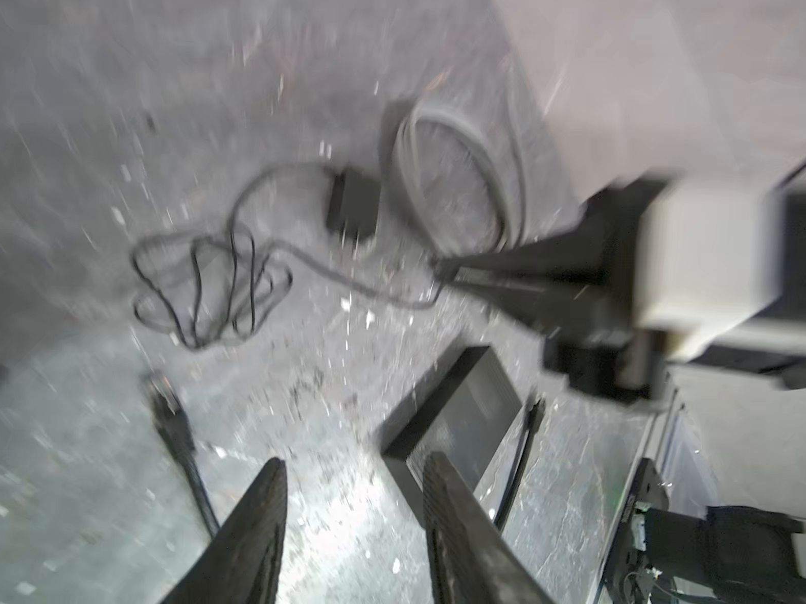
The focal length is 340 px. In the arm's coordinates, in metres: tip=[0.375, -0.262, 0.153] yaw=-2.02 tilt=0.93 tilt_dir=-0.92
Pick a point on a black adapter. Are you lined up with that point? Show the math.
Black adapter: at (355, 196)
Where the gripper would land if lowered vertically: (228, 441)
Gap right in the image: about 0.074 m
Gap up in the image: about 0.169 m
Image right, in the arm's axes = (cos(yaw), sin(yaw)) = (cos(-2.02), sin(-2.02)) = (-0.434, -0.901)
Image up, in the arm's axes = (-sin(yaw), cos(yaw)) = (0.901, -0.434)
Move = gap right * image right + gap up * image up = 0.074 * (-0.434, -0.901) + 0.169 * (0.901, -0.434) = (0.120, -0.140) m
New position = tip + move = (0.375, -0.262) + (0.120, -0.140) = (0.495, -0.402) m
Length of the move = sqrt(0.120^2 + (-0.140)^2) = 0.184 m
Lined up (within 0.02 m)? 0.184 >= 0.02, so no
